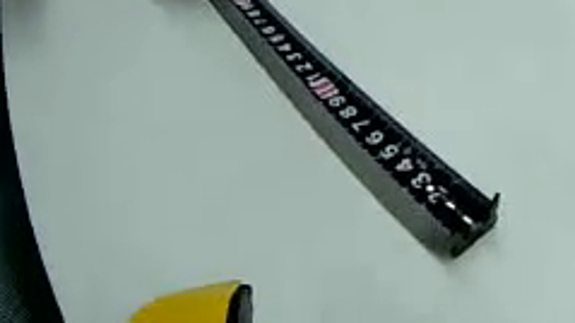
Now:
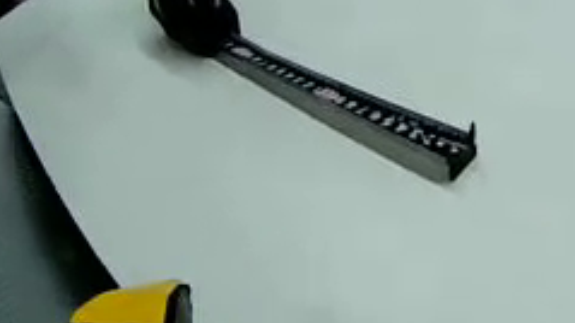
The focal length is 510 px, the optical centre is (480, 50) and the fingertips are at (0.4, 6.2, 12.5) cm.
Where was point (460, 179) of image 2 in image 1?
[466, 254]
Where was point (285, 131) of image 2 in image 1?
[264, 113]
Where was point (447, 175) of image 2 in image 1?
[451, 250]
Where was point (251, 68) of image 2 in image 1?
[244, 24]
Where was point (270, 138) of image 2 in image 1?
[246, 118]
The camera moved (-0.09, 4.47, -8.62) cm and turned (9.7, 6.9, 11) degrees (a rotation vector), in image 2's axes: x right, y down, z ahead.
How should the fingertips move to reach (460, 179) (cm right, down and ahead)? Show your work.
In image 1: (466, 254)
Lens distortion: large, but it mostly cancels out here
With the camera's turn undone = (466, 254) rotated by (-9.7, -6.9, -11) degrees = (452, 369)
Shift in y = 369 - 179 = 190 px
Pixels from centre = 369 - 50 = 319 px
Depth = (focal length * move down - pixels from centre * move ahead) / shift = (510 * 4.47 - 319 * (-8.62)) / 190 = (2279.7 - (-2749.78)) / 190 = 5029.48 / 190 = 26.5 cm
Right of the camera: about -1.1 cm
Down from the camera: about 6.9 cm
From the fingertips = (right, down, depth) - fingertips = (-1.1, 6.9, 26.5) - (0.4, 6.2, 12.5) = (-1.5, 0.7, 14.0) cm
Between the fingers? no
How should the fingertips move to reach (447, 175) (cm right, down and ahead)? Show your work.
In image 1: (451, 250)
Lens distortion: small
With the camera's turn undone = (451, 250) rotated by (-9.7, -6.9, -11) degrees = (435, 368)
Shift in y = 368 - 175 = 193 px
Pixels from centre = 368 - 50 = 318 px
Depth = (focal length * move down - pixels from centre * move ahead) / shift = (510 * 4.47 - 318 * (-8.62)) / 193 = (2279.7 - (-2741.16)) / 193 = 5020.86 / 193 = 26.0 cm
Right of the camera = (x - centre x) * depth / focal length = (447 - 480) * 26.0 / 510 = -1.7 cm
Down from the camera = (y - centre y) * depth / focal length = (175 - 50) * 26.0 / 510 = 6.4 cm
From the fingertips = (right, down, depth) - fingertips = (-1.7, 6.4, 26.0) - (0.4, 6.2, 12.5) = (-2.1, 0.2, 13.5) cm
Between the fingers? no
